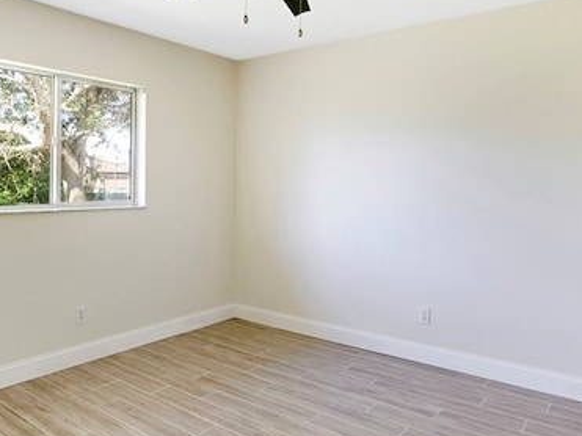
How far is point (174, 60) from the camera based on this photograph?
4.10 m

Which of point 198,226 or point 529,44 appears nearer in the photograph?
point 529,44

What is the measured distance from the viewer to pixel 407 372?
351cm

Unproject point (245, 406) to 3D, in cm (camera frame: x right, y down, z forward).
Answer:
(-28, 114, 295)

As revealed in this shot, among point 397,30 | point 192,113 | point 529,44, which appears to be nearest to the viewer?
point 529,44

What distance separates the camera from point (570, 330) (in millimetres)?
3079

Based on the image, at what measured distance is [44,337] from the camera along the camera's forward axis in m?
3.38

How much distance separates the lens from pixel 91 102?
3637 millimetres

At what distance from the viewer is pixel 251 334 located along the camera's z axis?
4.33 m

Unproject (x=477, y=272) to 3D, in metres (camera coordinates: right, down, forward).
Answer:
(1.32, 0.38, 3.40)

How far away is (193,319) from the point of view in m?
4.44

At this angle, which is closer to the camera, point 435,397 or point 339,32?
point 435,397

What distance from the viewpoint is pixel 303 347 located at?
402cm

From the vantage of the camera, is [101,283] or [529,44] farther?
[101,283]

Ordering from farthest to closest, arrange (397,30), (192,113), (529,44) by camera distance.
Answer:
(192,113) > (397,30) > (529,44)

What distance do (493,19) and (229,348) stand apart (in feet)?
10.5

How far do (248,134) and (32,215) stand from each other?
215cm

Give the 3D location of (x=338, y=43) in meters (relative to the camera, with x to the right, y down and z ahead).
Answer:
(0.40, -1.51, 3.98)

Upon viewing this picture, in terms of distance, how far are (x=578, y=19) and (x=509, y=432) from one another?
2.51 meters

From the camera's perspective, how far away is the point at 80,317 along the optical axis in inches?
141

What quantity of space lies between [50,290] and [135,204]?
95 cm

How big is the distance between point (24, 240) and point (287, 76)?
2578 mm

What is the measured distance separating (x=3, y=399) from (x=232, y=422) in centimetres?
147
